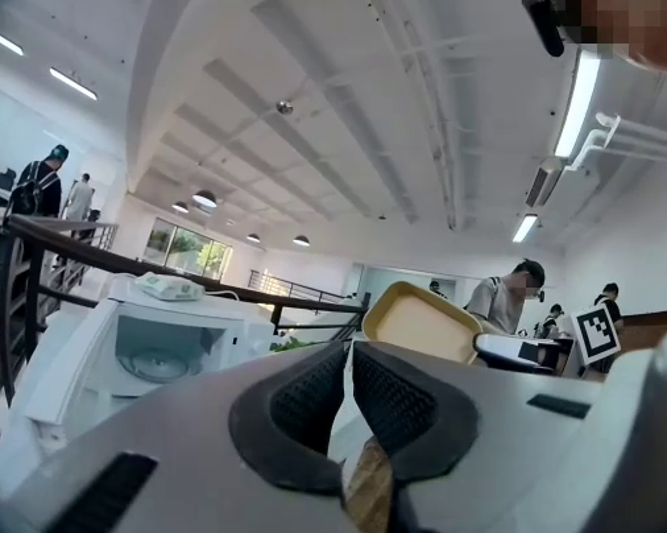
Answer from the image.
So which is further, point [363, 81] or point [439, 161]? Answer: point [439, 161]
How far from the camera would you say point [243, 214] is? Measure in cm. Answer: 735 cm
Please tell me the depth of point [397, 288] as seen from the camera. Measure in cm. Answer: 33 cm
How far does the camera sit from point [435, 148]? Measure in cm. Answer: 245 cm
What distance separates point [363, 131] from the camera? Measure in cm. Answer: 283 cm
Next, the distance between point [363, 131] and point [243, 214]. Measure in cm. Answer: 607 cm
What's the z-distance of point [352, 128] from the camera? Measure in cm. Answer: 268 cm
